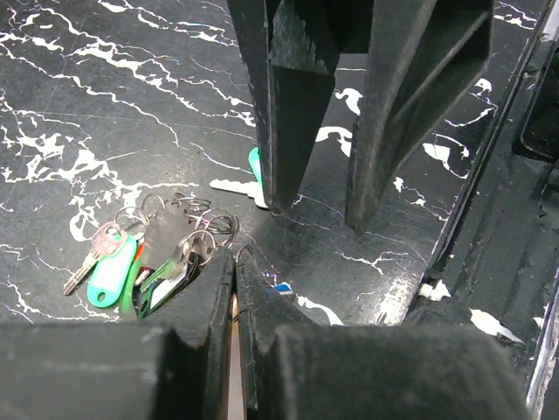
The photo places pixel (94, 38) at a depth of 32 centimeters.
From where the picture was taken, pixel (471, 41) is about 14 centimeters away.
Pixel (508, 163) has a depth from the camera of 29 centimeters.
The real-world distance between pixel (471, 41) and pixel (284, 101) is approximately 7 centimeters.
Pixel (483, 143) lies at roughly 29 centimeters from the camera.
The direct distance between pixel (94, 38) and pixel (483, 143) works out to 33 centimeters.
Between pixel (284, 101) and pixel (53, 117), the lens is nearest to pixel (284, 101).
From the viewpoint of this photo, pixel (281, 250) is 24 centimeters away.
